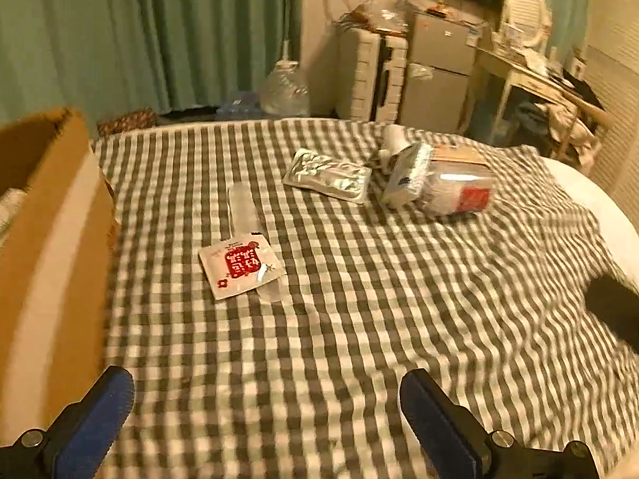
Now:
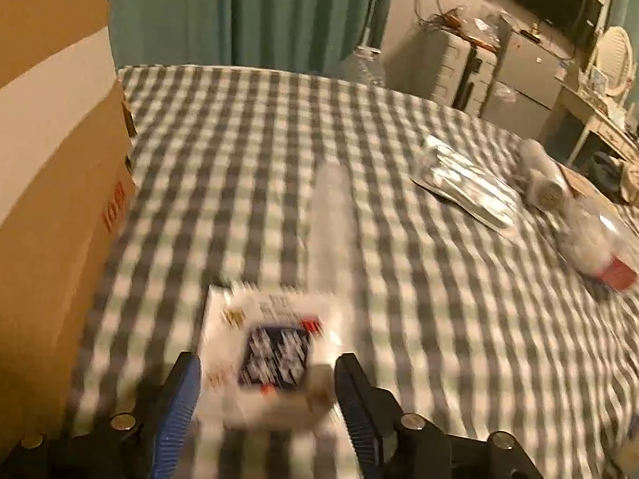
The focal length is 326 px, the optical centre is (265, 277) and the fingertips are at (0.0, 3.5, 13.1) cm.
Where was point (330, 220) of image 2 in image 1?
[228, 220]
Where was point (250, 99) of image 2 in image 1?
[177, 153]
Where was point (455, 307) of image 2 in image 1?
[306, 250]
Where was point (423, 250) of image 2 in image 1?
[286, 223]
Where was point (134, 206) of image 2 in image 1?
[119, 235]
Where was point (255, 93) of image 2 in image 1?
[179, 148]
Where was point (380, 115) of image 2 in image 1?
[264, 142]
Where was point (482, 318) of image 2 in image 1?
[327, 252]
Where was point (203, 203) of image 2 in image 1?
[158, 225]
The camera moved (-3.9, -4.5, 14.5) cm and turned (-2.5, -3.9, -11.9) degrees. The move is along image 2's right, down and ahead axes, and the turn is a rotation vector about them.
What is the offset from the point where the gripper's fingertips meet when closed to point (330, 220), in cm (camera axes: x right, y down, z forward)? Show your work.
Same point in image 1: (228, 220)
Lens distortion: small
With the camera's turn undone = (228, 220) rotated by (2.5, 3.9, 11.9) degrees = (264, 201)
Parallax in x = 264 - 330 = -66 px
Pixels from centre = 264 - 265 = -1 px
Depth = (focal length * move right - pixels from centre * move ahead) / parallax = (326 * (-3.9) - (-1) * 14.5) / (-66) = (-1271.4 - (-14.5)) / (-66) = -1256.9 / (-66) = 19.0 cm
Right of the camera = (x - centre x) * depth / focal length = (330 - 265) * 19.0 / 326 = 3.8 cm
Down from the camera = (y - centre y) * depth / focal length = (220 - 277) * 19.0 / 326 = -3.3 cm
From the fingertips = (right, down, depth) - fingertips = (3.8, -3.3, 19.0) - (0.0, 3.5, 13.1) = (3.8, -6.8, 5.9) cm
Between the fingers? no
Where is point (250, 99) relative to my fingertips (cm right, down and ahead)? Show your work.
Same point in image 1: (177, 153)
Lens distortion: too large to triangulate
Estimated depth ~ 25.9 cm
Right of the camera ~ -1.3 cm
Down from the camera ~ -15.9 cm
From the fingertips = (right, down, depth) - fingertips = (-1.3, -15.9, 25.9) - (0.0, 3.5, 13.1) = (-1.3, -19.4, 12.8) cm
Between the fingers? no
